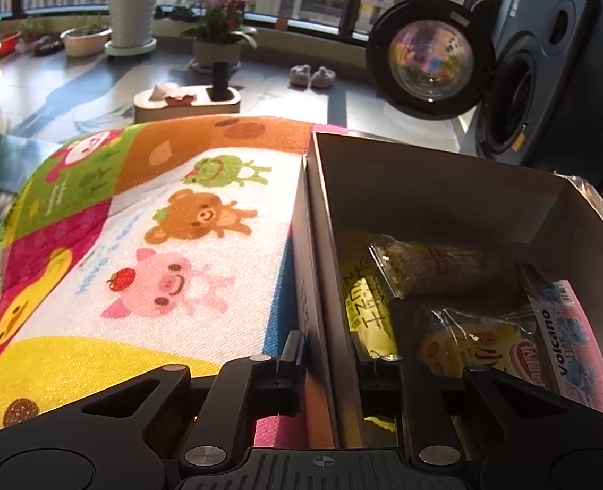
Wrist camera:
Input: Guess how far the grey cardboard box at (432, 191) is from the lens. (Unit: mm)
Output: I'd say 239 millimeters.
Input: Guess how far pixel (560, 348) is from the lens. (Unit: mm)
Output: I'd say 182 millimeters.
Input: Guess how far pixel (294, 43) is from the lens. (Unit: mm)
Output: I'd say 2108 millimeters.
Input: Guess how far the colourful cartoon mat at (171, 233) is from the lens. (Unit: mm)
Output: I'd say 240 millimeters.
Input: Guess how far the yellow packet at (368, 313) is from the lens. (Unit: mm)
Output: I'd say 189 millimeters.
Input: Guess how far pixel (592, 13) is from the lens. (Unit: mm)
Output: I'd say 648 millimeters.
